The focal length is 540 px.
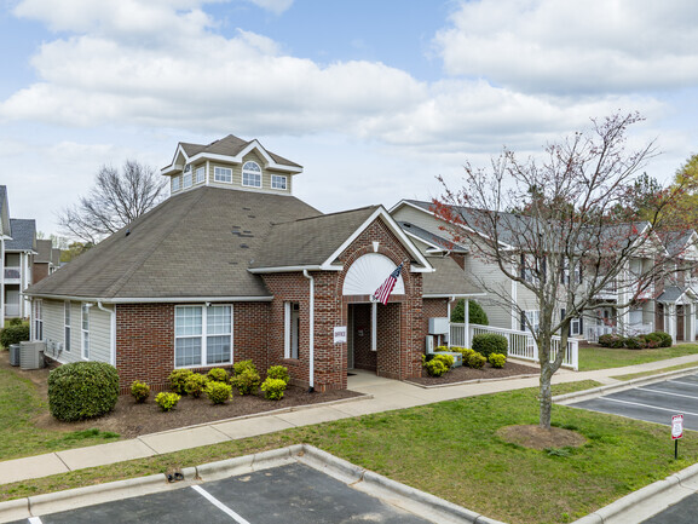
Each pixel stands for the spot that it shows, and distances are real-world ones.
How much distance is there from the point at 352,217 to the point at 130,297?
23.1 ft

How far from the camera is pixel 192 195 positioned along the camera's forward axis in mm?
23414

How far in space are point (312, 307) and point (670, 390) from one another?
1292cm

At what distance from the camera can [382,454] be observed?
1069 cm

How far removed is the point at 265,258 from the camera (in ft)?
61.6

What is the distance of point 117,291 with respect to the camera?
1534 centimetres

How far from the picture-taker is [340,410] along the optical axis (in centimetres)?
1418

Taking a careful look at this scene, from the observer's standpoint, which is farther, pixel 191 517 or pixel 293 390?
pixel 293 390

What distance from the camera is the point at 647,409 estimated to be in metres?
15.4

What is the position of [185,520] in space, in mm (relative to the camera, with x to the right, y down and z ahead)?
(-2422, 3843, 8151)

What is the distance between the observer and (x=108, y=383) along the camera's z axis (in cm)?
1326

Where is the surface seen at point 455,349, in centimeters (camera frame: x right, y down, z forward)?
(418, 342, 2129)

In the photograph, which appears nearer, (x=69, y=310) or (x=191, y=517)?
(x=191, y=517)

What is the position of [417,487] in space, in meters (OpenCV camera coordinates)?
(1.16, 3.77, 9.09)

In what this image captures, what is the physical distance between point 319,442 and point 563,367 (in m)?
14.2

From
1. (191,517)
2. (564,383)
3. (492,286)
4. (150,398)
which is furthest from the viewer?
(492,286)

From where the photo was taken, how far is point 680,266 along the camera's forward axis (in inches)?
507

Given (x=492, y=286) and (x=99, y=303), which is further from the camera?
(x=492, y=286)

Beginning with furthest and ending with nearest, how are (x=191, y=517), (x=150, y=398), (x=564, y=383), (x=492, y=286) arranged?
1. (x=492, y=286)
2. (x=564, y=383)
3. (x=150, y=398)
4. (x=191, y=517)

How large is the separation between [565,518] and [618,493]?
157 centimetres

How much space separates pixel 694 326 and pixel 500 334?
908 inches

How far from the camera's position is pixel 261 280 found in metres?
18.5

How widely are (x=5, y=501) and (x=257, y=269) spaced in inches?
419
